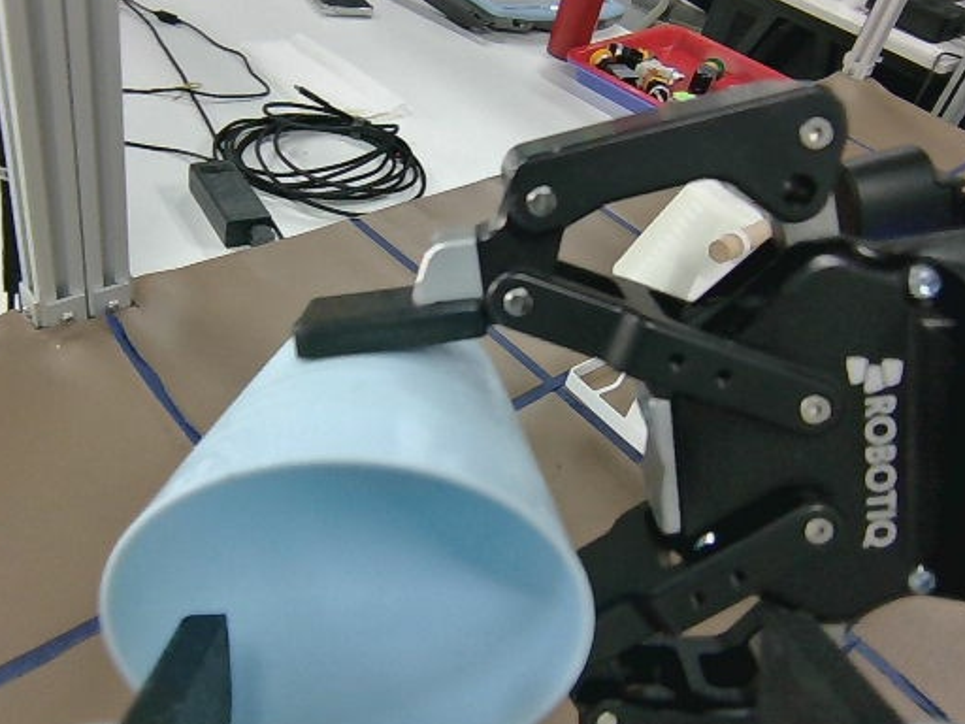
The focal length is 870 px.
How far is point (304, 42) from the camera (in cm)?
118.9
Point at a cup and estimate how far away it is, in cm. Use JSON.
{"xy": [362, 513], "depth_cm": 16.9}
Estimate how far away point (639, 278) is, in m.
0.574
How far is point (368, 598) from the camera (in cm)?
17.0
